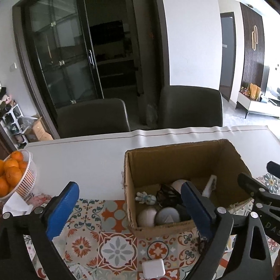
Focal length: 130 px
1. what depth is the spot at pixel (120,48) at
Approximately 2490 mm.
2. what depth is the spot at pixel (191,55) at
Approximately 1030 mm.
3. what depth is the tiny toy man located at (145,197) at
Approximately 298 mm.
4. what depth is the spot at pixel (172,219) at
Approximately 230 mm.
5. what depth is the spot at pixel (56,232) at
Approximately 56 mm.
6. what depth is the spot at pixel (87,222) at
Approximately 279 mm.
